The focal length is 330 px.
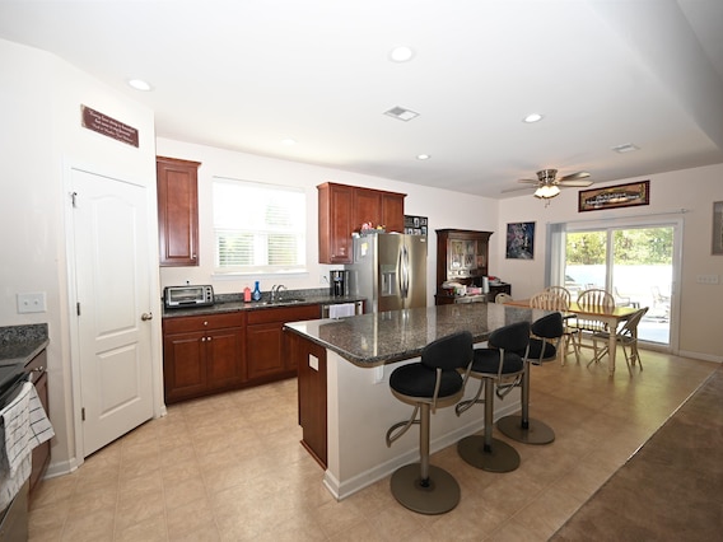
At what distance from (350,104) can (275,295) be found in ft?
8.21

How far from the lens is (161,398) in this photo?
300 centimetres

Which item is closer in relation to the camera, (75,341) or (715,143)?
(75,341)

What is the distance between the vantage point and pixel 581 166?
4507mm

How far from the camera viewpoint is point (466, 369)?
2.03 meters

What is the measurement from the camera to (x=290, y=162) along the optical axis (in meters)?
4.43

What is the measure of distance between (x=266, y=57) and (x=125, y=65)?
3.24ft

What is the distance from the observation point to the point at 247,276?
4163 millimetres

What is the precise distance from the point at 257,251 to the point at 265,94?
2.12 metres

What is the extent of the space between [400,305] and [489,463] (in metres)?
2.50

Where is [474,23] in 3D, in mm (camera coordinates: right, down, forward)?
(619, -1360, 1809)

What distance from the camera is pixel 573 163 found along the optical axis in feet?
14.4

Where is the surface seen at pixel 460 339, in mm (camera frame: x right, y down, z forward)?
(538, 371, 1795)

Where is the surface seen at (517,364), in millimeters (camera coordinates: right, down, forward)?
(1064, 638, 2248)

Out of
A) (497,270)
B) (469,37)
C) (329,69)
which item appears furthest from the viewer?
(497,270)

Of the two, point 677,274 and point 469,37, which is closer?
point 469,37

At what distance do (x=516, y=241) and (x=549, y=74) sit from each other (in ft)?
16.3

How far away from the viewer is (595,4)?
1.70 metres

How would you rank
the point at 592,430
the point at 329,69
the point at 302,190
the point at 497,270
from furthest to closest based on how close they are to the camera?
the point at 497,270 > the point at 302,190 > the point at 592,430 > the point at 329,69

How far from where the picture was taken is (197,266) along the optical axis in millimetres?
3786

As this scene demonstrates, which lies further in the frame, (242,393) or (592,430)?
(242,393)

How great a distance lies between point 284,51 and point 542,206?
580 centimetres

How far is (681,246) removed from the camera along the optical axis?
4.85 metres
